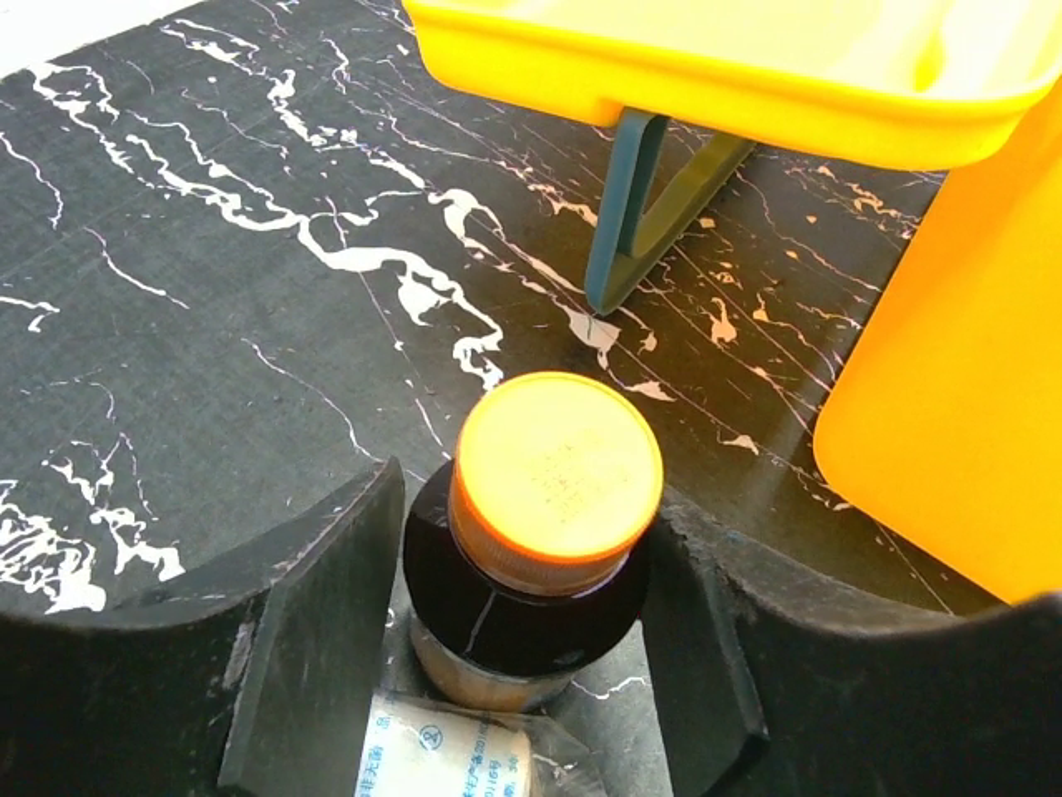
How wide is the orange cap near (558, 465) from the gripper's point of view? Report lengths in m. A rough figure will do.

0.03 m

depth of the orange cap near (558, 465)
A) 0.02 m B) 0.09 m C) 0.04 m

B

